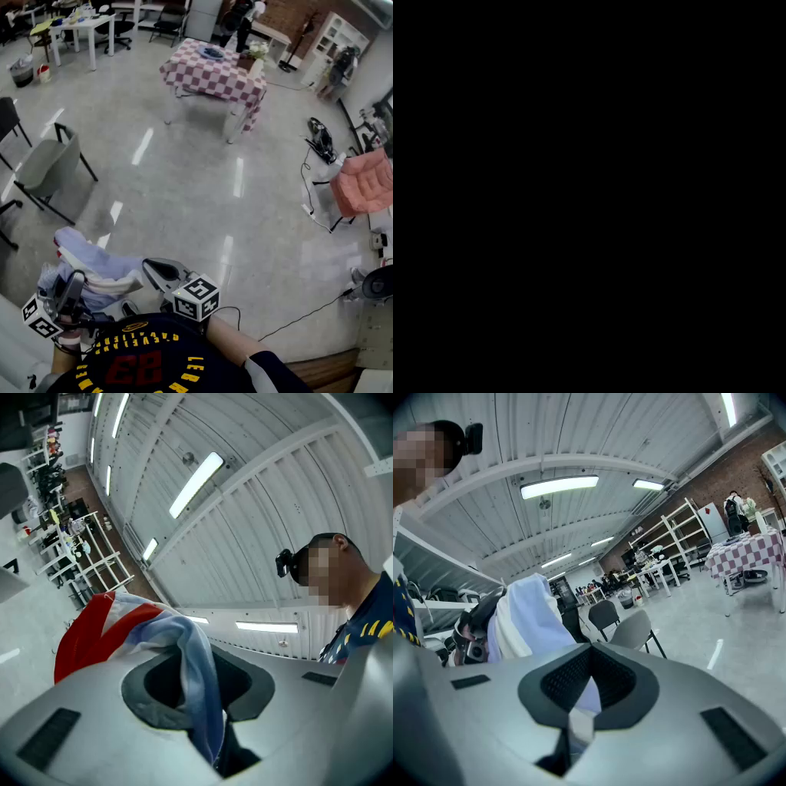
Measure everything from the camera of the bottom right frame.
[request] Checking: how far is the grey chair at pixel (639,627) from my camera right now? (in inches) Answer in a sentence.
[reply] Relative to the camera, the grey chair at pixel (639,627) sits at a depth of 32.7in.
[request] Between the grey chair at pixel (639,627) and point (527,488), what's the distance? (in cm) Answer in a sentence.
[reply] The vector from the grey chair at pixel (639,627) to point (527,488) has a length of 198.5cm.
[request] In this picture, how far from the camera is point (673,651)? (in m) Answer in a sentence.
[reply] Relative to the camera, point (673,651) sits at a depth of 1.090m.
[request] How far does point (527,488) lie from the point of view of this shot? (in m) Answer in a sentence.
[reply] Measured from the camera, point (527,488) is 1.077m away.
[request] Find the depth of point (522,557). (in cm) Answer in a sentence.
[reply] The estimated depth of point (522,557) from the camera is 337.5cm.
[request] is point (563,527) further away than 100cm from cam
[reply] Yep
